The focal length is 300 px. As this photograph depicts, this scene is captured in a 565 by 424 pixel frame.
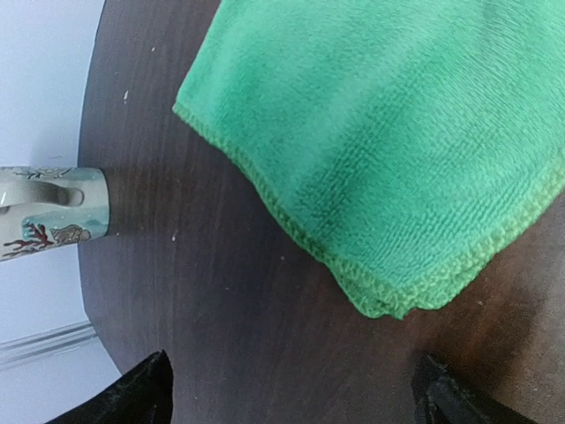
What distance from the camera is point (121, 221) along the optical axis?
0.240 meters

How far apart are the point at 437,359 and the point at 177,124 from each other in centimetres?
18.0

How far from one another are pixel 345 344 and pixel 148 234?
0.535ft

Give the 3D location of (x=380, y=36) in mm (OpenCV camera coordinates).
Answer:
(30, -61, 82)

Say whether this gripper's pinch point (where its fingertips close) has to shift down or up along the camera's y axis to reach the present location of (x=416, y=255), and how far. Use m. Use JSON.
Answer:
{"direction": "up", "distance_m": 0.042}

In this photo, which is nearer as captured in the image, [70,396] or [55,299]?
[70,396]

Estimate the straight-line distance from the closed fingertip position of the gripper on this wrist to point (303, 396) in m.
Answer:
0.051

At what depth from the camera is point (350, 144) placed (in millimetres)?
94

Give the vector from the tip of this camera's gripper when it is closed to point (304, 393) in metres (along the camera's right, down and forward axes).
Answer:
(0.006, 0.032, 0.037)

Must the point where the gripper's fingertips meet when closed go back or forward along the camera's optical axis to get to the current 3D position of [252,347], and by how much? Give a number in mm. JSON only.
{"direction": "forward", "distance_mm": 55}

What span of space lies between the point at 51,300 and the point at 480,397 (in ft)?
1.809

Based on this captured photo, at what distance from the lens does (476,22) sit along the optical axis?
6.2 centimetres

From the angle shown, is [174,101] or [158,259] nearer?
[174,101]

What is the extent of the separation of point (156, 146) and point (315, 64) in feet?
0.437

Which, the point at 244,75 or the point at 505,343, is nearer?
the point at 505,343

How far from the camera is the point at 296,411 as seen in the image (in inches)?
5.32

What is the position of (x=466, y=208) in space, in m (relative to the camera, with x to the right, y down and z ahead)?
(0.049, -0.004, 0.073)

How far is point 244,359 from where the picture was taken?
0.505 ft

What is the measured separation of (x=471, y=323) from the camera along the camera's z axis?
8.2 cm

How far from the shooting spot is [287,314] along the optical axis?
130 millimetres

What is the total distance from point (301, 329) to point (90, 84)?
0.377 meters

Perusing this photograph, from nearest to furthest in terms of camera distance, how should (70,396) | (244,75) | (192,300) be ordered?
(244,75) → (192,300) → (70,396)

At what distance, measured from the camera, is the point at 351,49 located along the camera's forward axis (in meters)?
0.090

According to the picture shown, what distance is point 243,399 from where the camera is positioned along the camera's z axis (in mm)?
161

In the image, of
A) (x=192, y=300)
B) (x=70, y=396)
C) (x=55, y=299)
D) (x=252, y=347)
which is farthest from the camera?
(x=55, y=299)

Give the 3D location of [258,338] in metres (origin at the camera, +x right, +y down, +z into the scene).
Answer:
(-0.017, 0.061, 0.144)

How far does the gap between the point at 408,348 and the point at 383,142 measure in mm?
73
